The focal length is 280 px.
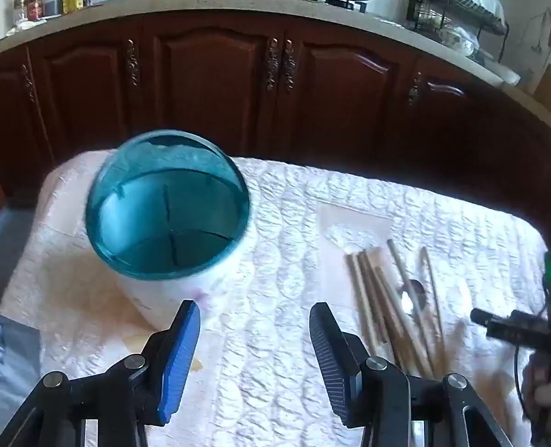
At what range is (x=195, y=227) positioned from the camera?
8.61 inches

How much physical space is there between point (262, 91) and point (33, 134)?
852mm

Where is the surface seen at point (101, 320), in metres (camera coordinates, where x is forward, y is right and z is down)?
(0.235, -0.174, 0.096)

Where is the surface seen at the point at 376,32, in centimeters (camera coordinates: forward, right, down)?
(65.8, 30.2, -55.7)

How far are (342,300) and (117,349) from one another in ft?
0.80

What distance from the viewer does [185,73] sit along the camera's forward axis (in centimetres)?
72.1

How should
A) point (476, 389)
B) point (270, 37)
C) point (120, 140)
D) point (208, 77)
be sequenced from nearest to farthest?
point (476, 389), point (270, 37), point (208, 77), point (120, 140)

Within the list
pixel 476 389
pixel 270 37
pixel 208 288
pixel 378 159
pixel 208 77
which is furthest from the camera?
pixel 378 159

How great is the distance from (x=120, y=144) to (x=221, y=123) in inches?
13.99

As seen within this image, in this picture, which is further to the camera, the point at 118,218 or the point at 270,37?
the point at 270,37

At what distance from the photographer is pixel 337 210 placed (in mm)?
367

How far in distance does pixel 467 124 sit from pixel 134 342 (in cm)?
122.5

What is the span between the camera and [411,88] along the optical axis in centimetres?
80.2

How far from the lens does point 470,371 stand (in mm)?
256

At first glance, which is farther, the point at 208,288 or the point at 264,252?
the point at 264,252

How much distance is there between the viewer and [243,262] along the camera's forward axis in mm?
326

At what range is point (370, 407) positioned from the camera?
65mm

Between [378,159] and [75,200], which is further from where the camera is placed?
[378,159]

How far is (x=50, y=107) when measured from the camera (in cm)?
68.7

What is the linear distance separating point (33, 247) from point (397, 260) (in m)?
0.48

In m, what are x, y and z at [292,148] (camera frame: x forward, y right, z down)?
(0.935, 0.058, -0.251)

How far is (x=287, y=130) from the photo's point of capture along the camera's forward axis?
0.89m

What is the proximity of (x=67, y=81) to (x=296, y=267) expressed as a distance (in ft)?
2.98
